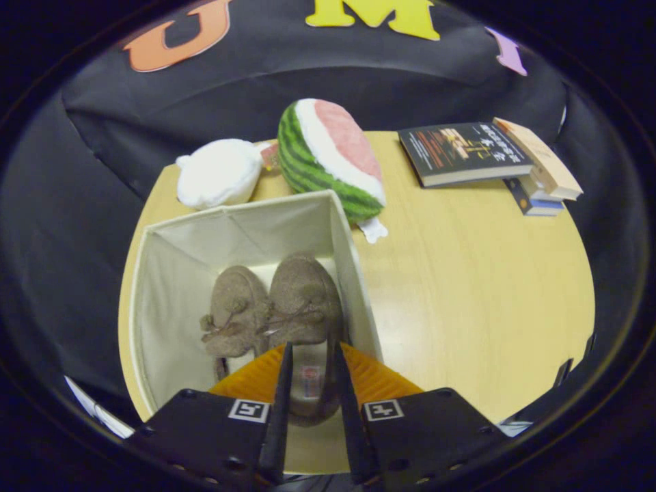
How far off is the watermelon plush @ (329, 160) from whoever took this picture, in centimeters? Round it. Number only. 26
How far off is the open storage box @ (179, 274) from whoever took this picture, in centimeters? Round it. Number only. 21
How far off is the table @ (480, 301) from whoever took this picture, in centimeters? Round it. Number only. 27
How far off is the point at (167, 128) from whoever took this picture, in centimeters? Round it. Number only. 42
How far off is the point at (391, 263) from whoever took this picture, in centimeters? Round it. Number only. 32
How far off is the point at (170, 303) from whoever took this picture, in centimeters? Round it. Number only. 18
